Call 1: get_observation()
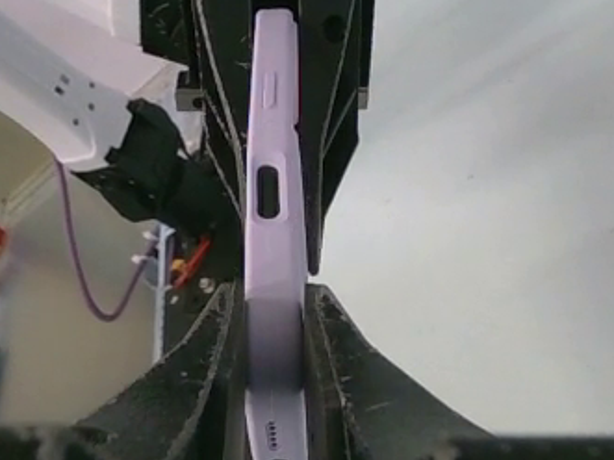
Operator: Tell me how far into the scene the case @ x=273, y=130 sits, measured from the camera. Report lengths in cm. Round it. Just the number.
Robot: 20
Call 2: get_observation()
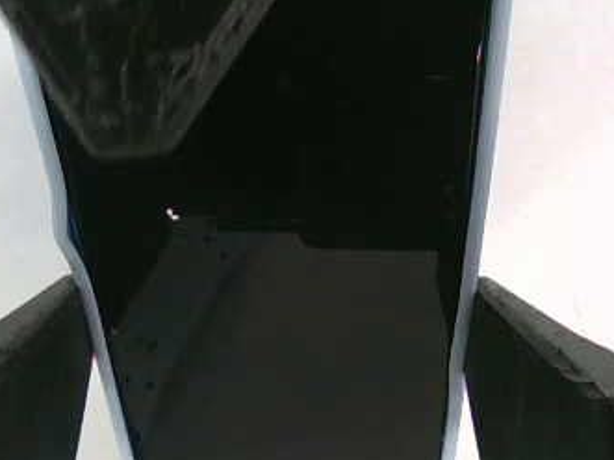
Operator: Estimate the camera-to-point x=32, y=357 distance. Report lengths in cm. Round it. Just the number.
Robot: 11
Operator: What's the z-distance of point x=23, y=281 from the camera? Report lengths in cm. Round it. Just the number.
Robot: 23
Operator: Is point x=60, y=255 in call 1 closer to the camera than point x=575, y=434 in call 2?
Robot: No.
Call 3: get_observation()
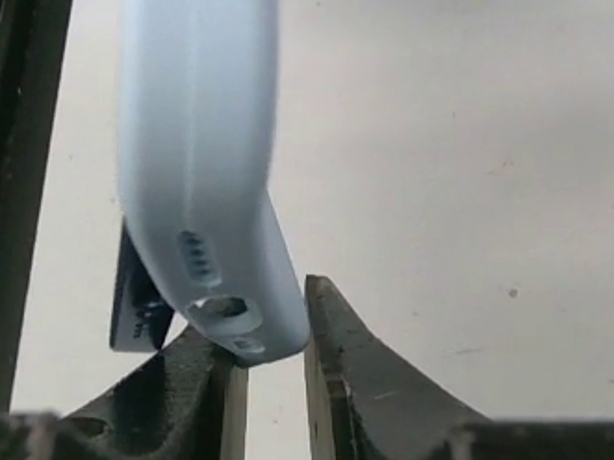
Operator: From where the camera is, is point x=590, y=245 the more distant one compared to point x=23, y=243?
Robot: No.
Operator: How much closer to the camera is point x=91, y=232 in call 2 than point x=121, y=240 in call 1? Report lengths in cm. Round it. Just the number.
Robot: 69
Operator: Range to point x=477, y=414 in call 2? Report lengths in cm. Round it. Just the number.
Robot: 14
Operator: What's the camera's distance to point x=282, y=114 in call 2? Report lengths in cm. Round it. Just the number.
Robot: 12
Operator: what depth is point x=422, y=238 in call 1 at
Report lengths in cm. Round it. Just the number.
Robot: 52
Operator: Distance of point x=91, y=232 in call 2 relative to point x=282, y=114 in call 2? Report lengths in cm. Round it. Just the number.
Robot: 4
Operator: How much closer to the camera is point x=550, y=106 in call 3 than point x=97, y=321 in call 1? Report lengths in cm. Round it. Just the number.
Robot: 40
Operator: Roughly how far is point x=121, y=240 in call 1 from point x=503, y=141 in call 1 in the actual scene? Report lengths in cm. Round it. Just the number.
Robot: 47
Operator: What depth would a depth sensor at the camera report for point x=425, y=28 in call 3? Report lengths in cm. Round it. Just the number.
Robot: 42
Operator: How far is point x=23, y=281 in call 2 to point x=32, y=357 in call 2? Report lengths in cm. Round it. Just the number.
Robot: 13
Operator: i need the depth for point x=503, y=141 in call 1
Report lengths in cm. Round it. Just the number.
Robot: 51
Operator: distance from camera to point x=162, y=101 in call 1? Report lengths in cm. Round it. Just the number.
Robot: 93
